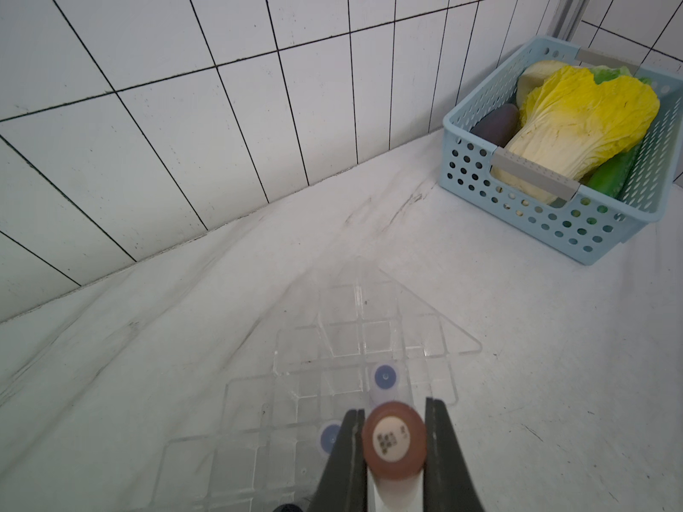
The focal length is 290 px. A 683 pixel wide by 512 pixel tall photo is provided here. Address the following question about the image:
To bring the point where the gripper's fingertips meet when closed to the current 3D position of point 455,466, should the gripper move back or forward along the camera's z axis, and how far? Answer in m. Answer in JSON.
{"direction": "back", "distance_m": 0.031}

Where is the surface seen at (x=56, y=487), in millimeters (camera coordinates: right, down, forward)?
(-187, 145, 217)

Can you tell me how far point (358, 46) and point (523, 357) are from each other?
0.328m

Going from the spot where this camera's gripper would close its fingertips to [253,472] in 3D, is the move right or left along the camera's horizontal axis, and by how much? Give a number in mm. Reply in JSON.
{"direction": "left", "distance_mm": 71}

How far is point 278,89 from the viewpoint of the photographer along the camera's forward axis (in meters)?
0.297

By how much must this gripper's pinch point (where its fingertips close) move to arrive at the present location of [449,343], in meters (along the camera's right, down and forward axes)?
(0.083, 0.020, 0.146)

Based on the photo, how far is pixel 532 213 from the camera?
0.887 feet

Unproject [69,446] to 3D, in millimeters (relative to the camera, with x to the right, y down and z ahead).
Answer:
(-190, 127, 230)

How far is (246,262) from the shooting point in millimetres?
305

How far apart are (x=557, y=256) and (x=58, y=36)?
0.435 m

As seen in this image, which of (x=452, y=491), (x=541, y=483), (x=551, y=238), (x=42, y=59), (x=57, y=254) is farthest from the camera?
(x=57, y=254)

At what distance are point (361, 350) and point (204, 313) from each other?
0.147 meters

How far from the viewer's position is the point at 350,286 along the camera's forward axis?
0.914ft

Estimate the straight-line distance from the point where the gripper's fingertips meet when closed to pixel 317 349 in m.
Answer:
0.158

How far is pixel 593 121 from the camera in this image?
0.270m

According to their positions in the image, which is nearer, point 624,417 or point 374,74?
point 624,417

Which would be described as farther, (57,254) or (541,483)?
(57,254)

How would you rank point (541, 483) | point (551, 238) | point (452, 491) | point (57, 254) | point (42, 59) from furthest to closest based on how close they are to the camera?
point (57, 254)
point (551, 238)
point (42, 59)
point (541, 483)
point (452, 491)

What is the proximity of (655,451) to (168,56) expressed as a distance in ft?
1.520

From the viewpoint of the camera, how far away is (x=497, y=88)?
0.359 metres

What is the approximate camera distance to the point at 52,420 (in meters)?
0.241

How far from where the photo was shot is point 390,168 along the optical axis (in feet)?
1.201

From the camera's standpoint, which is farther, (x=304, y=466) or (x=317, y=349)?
(x=317, y=349)

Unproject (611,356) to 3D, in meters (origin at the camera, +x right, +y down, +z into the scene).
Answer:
(0.234, 0.081, 0.221)

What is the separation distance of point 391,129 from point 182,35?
252mm

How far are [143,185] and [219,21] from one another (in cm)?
15.3

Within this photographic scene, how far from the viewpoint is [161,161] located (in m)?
0.291
